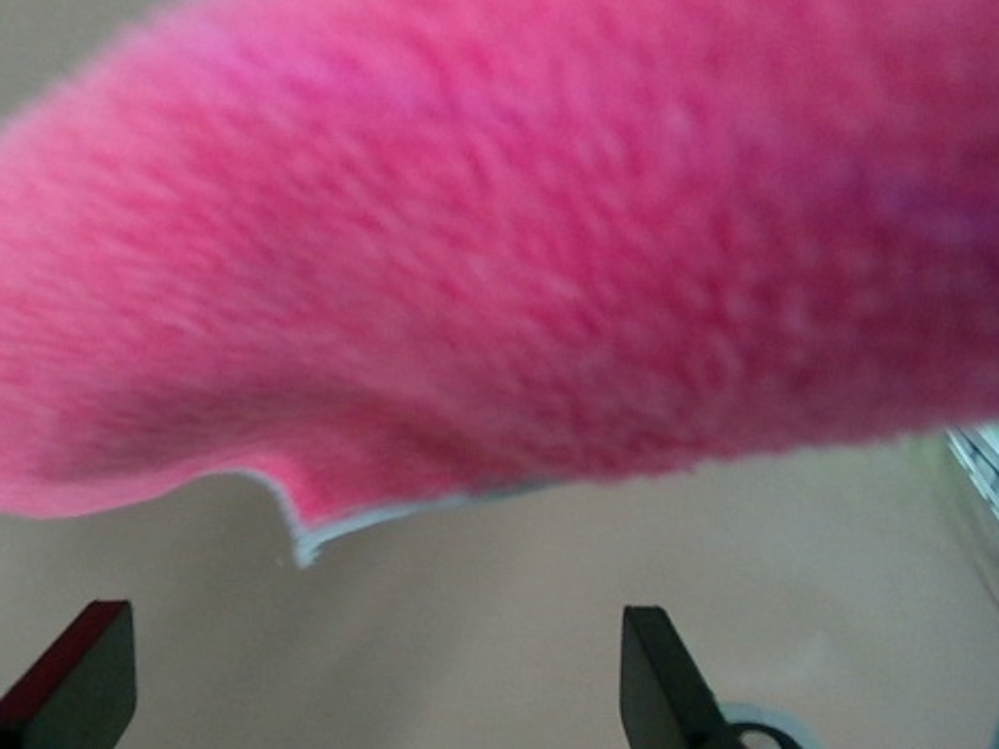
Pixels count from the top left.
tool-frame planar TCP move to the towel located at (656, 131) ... 4.1 cm to the right, 9.1 cm up
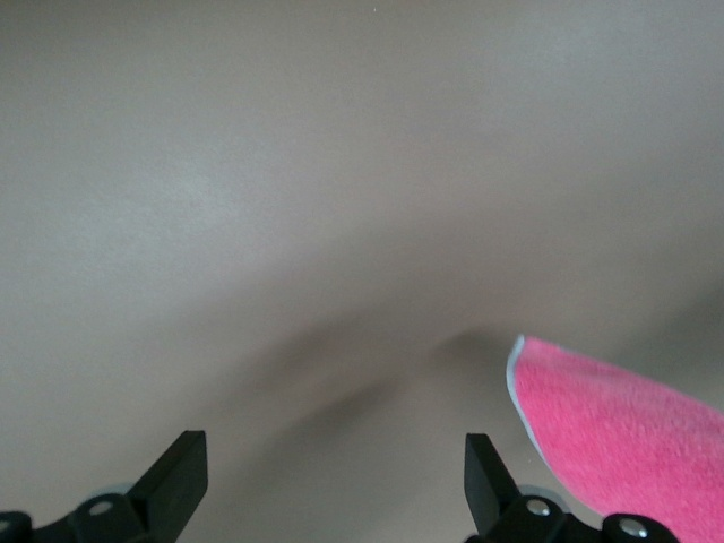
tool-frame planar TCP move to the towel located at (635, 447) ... 17.8 cm to the right, 5.3 cm down
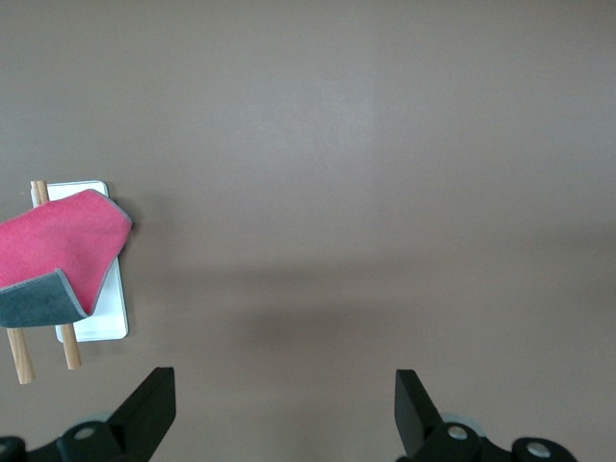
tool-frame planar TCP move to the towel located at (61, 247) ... 29.8 cm to the left, 2.1 cm up
